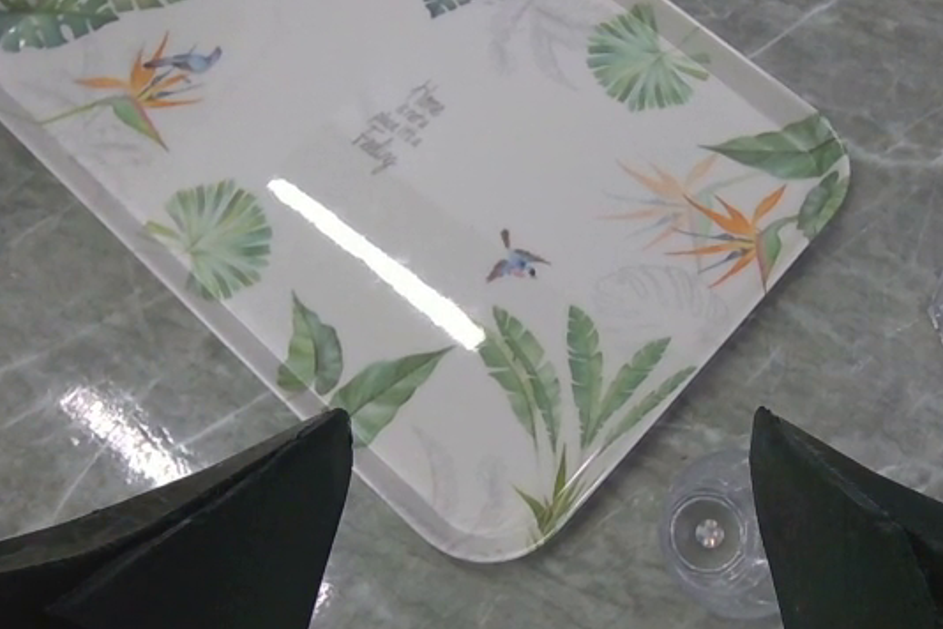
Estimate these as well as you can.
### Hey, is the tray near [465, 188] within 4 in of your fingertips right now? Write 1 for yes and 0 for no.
0

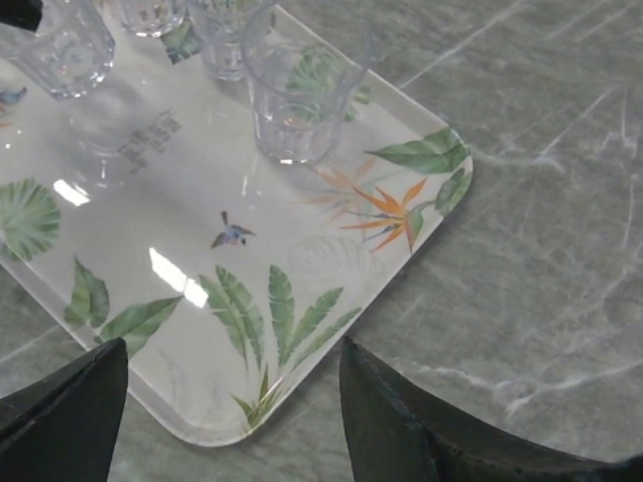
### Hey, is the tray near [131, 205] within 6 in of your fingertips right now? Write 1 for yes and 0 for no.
0

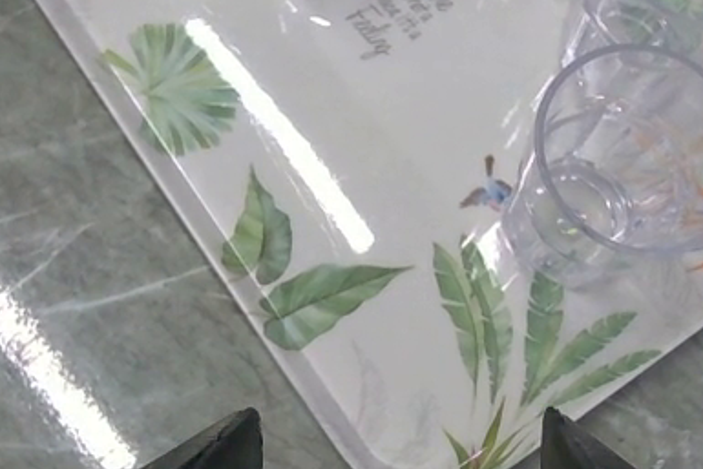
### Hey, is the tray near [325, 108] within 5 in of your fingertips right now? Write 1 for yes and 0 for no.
0

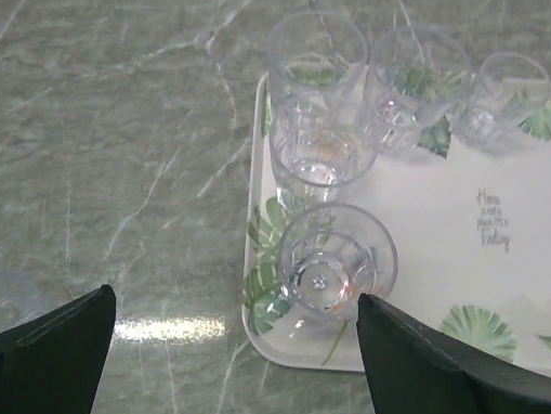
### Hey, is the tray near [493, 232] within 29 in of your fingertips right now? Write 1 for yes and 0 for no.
1

